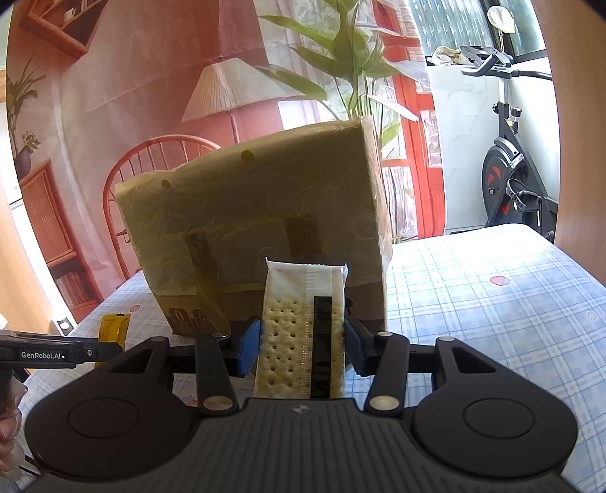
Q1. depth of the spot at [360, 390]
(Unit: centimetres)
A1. It's about 23.3 cm away.

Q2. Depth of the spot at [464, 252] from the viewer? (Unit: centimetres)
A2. Around 39.7 cm.

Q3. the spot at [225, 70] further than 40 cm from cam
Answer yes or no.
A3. yes

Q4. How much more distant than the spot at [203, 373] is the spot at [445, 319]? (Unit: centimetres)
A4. 21.3 cm more distance.

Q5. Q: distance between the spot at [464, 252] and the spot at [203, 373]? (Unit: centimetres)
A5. That's roughly 43.8 cm.

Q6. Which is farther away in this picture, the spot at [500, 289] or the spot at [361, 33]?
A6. The spot at [361, 33] is the more distant one.

